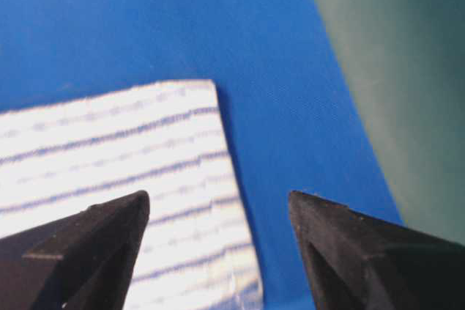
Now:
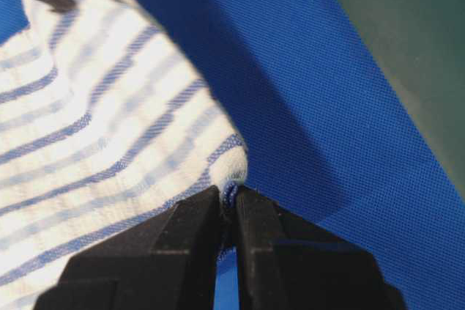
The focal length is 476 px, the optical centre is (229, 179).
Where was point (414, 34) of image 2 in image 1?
[416, 150]
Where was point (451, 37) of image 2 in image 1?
[444, 156]
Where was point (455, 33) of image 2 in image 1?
[448, 154]
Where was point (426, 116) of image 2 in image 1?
[415, 219]
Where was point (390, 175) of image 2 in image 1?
hidden
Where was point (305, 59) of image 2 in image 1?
[326, 156]
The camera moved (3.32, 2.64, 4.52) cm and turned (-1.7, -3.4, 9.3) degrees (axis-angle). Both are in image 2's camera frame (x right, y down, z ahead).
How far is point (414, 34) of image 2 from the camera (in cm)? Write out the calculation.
Match in image 1: (416, 150)
Lens distortion: small
With the camera's turn undone = (416, 150) rotated by (1.7, 3.4, -9.3) degrees = (441, 102)
Shift in y = 102 − 34 = 68 px
Pixels from centre = 102 − 179 = -77 px
Depth = (focal length × move down − pixels from centre × move ahead) / shift = (476 × 2.64 − (-77) × 4.52) / 68 = (1256.64 − (-348.04)) / 68 = 1604.68 / 68 = 23.6 cm
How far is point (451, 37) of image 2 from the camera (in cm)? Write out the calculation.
Match in image 1: (444, 156)
Lens distortion: small
With the camera's turn undone = (444, 156) rotated by (1.7, 3.4, -9.3) degrees = (472, 103)
Shift in y = 103 − 37 = 66 px
Pixels from centre = 103 − 179 = -76 px
Depth = (focal length × move down − pixels from centre × move ahead) / shift = (476 × 2.64 − (-76) × 4.52) / 66 = (1256.64 − (-343.52)) / 66 = 1600.16 / 66 = 24.2 cm
